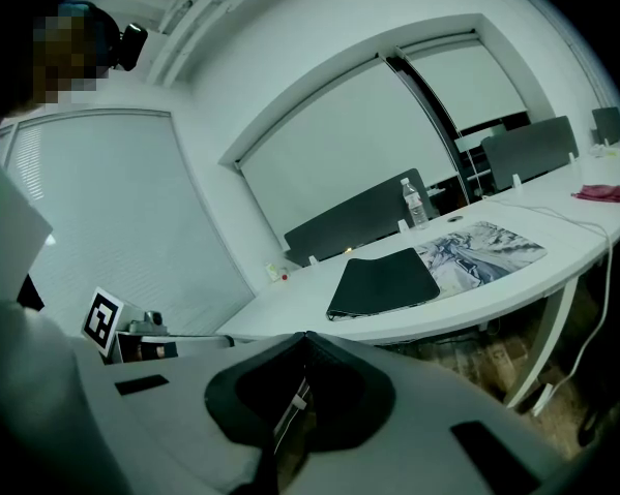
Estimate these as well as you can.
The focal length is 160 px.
Looking through the camera, the surface at (396, 208) is about sixty-seven centimetres away.
The camera sees the surface at (181, 307) at a depth of sixty centimetres.
From the viewpoint of this photo, the surface at (260, 235) is one hundred thirteen centimetres away.
The surface at (306, 328) is at a depth of thirty-seven centimetres.
